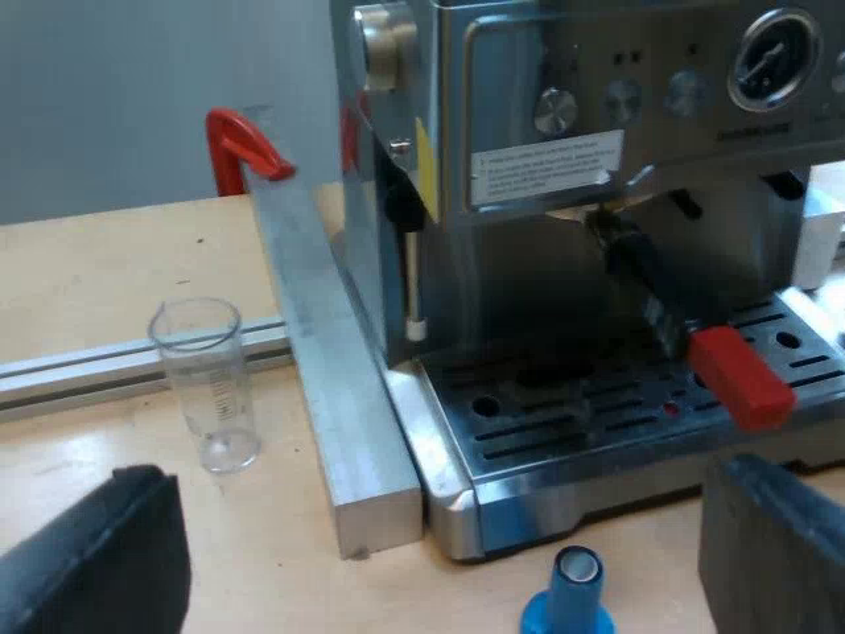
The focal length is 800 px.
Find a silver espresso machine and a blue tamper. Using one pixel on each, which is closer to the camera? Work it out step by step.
Silver espresso machine: pixel (576, 194), depth: about 36.5 cm
Blue tamper: pixel (568, 608), depth: about 40.4 cm
Comparison: 36.5 < 40.4
Answer: silver espresso machine
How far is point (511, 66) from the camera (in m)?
0.319
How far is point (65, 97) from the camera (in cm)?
104.8
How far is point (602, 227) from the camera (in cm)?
40.1
